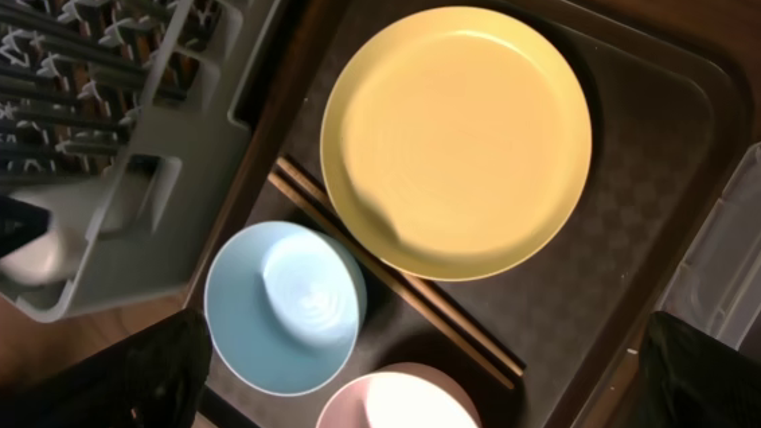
the yellow plate seen at column 457, row 121 distance along gripper axis: 23.2cm
the yellow plate seen at column 457, row 121 left or right of hand: Right
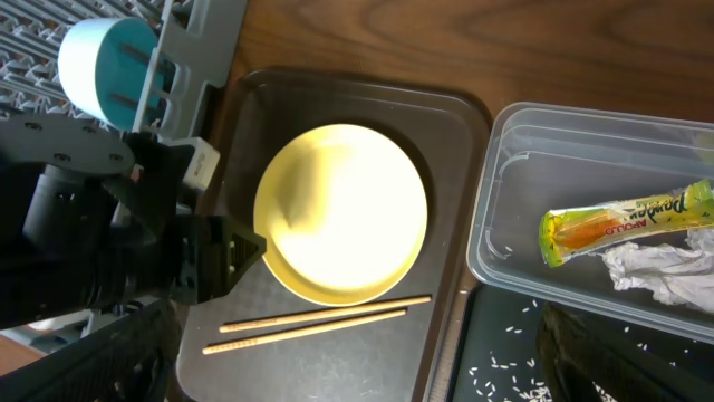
the chopstick seen at column 348, row 323 distance along gripper axis: 21.9cm
the brown tray seen at column 365, row 362 left or right of hand: Right
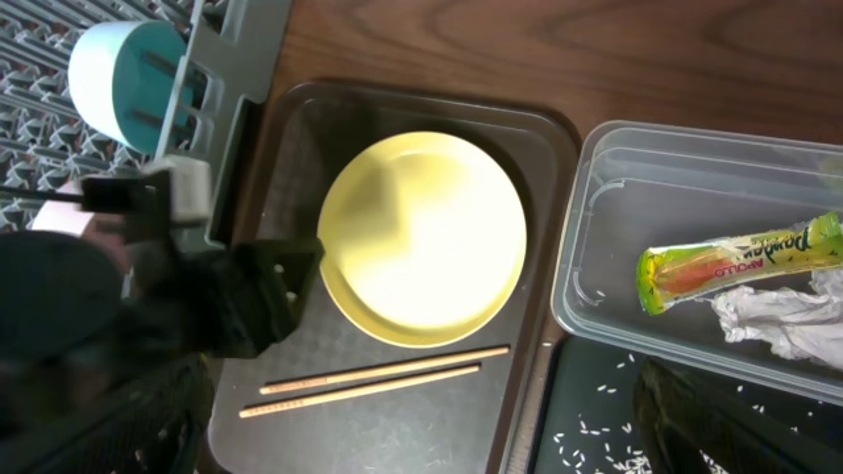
the snack wrapper seen at column 682, row 270 distance along gripper axis: 19.8cm
the snack wrapper seen at column 682, row 270 left or right of hand: Right
